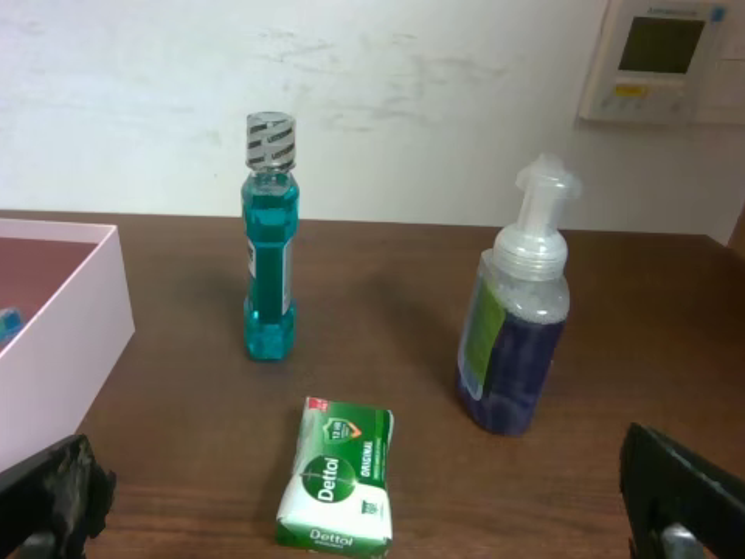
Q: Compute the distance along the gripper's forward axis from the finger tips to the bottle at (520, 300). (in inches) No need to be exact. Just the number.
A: 8
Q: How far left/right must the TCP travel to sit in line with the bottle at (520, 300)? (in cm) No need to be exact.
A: 11 right
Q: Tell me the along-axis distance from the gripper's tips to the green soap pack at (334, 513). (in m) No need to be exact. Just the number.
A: 0.10
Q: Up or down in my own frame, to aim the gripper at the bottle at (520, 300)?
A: down
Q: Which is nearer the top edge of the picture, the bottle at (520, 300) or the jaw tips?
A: the bottle at (520, 300)
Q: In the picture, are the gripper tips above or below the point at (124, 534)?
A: above
